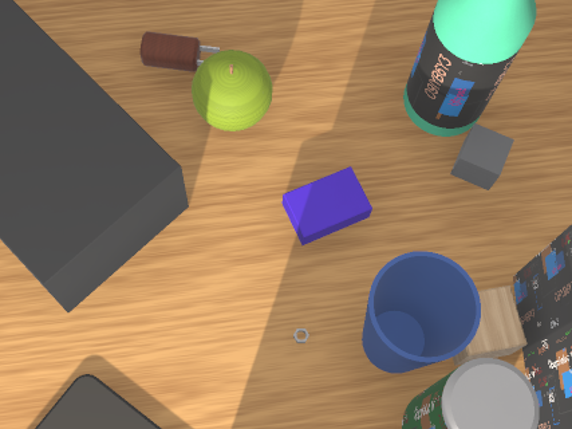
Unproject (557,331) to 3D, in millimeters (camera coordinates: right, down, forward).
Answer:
(170, 73, 538)

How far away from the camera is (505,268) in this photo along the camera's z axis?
626 mm

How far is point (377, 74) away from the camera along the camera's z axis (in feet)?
2.211

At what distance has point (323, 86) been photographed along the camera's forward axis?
0.668m

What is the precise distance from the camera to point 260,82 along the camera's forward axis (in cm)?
61.3

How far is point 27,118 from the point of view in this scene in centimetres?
56.2

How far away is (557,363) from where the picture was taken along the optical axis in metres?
0.539

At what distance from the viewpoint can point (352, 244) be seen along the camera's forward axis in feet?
2.058

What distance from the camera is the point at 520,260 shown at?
2.063 feet

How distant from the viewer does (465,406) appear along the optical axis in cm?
46.0
